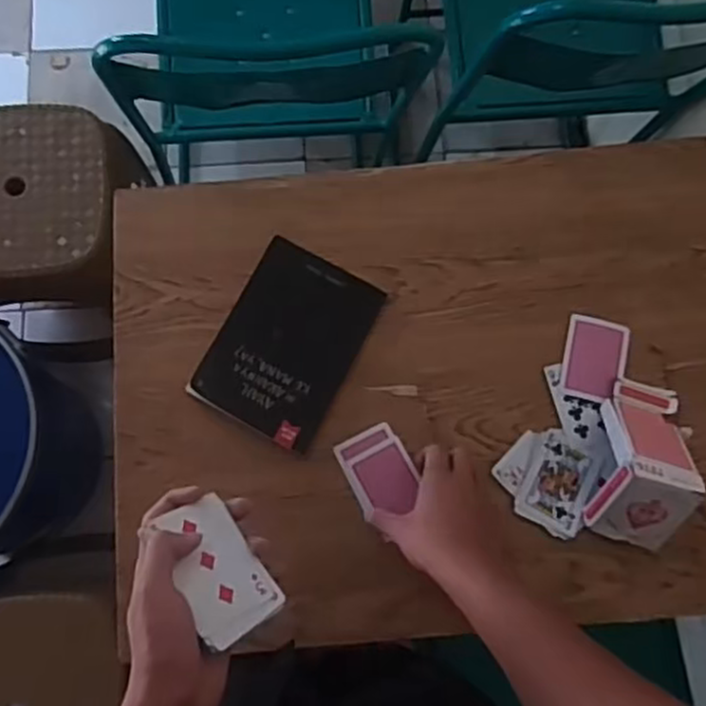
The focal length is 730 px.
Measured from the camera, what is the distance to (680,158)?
30.46 inches

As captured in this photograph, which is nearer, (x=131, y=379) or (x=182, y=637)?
(x=182, y=637)

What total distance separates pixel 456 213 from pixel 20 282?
2.128ft

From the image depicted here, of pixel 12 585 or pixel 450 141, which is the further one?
pixel 450 141

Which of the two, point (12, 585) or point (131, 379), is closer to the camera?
point (131, 379)

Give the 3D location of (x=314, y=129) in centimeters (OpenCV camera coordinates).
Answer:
(-6.7, -34.5, 109.8)

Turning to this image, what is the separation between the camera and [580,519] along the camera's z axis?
0.738 metres

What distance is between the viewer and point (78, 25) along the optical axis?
58.87 inches

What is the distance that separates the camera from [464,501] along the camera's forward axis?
64.0 cm

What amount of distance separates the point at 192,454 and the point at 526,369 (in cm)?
34.7

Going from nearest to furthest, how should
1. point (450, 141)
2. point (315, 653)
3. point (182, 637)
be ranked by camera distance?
point (182, 637) < point (315, 653) < point (450, 141)

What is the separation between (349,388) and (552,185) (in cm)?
30.2

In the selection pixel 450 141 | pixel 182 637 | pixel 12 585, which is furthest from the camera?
pixel 450 141

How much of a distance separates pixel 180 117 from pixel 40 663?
781 millimetres

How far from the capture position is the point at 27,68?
1476 mm

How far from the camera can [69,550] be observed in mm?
1341

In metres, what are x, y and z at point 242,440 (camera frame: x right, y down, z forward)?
(-0.116, 0.085, 0.725)

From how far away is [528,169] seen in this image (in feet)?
2.561

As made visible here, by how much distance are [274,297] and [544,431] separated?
30.2 centimetres

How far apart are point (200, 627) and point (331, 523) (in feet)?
0.837

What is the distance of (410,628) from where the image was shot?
0.723 meters

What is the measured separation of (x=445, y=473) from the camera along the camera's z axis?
26.05 inches

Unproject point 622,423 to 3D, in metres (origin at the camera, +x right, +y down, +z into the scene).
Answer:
(0.251, 0.065, 0.732)
